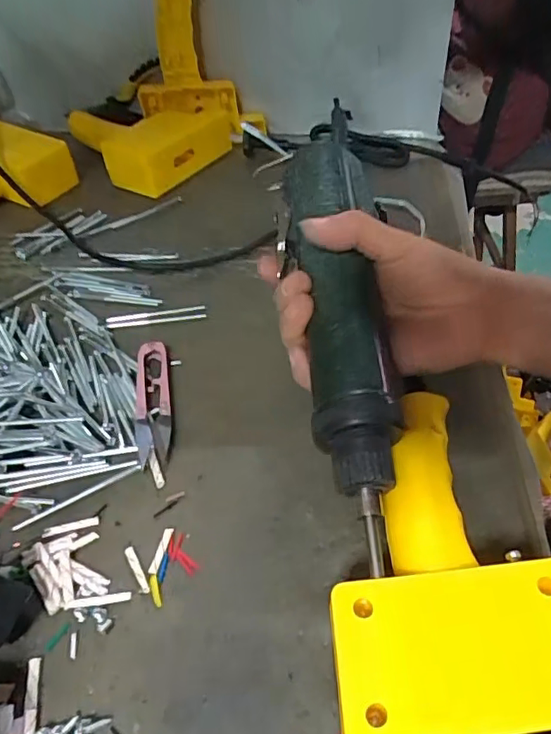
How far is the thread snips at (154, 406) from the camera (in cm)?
34.9
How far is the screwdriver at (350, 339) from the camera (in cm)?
28.1
